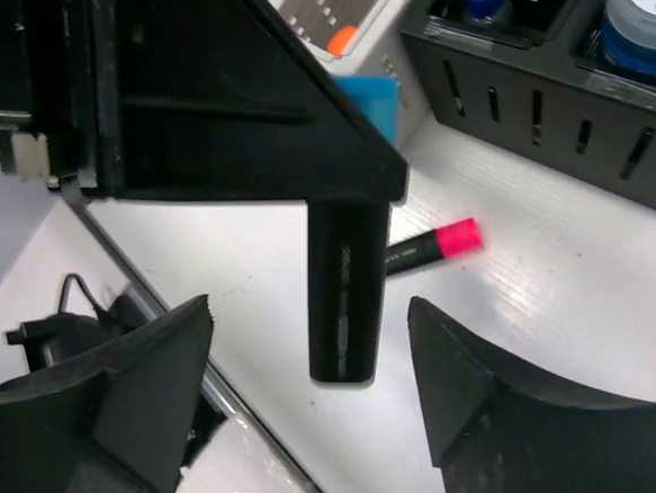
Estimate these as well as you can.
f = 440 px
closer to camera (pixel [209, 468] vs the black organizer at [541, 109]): The black organizer at [541, 109].
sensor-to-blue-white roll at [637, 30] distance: 205 millimeters.
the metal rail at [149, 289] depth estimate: 502 millimeters.
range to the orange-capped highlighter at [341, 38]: 312 millimeters.
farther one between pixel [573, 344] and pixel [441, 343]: Pixel [573, 344].
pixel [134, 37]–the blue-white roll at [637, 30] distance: 221 millimeters.
